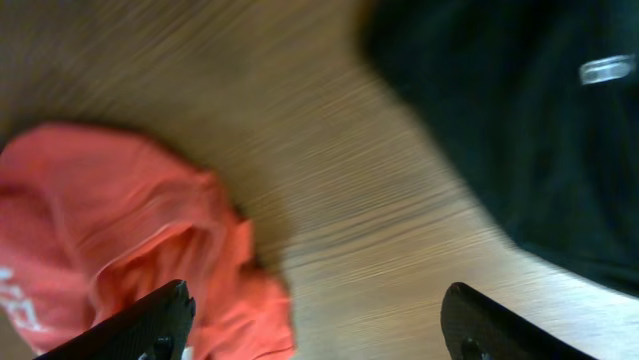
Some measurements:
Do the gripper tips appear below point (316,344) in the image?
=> Nope.
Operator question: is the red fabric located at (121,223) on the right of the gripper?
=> Nope
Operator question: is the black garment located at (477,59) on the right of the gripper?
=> Yep
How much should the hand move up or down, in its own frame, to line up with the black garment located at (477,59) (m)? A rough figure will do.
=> Shift 0.06 m up.
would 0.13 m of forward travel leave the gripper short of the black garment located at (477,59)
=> Nope
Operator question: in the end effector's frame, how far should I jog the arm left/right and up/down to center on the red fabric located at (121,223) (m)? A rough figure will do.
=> Move 0.12 m left and 0.04 m down.
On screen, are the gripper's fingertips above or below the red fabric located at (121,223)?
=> In the picture, the gripper's fingertips are below the red fabric located at (121,223).
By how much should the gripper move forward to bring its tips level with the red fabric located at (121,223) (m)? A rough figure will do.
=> That'd be 0.10 m.
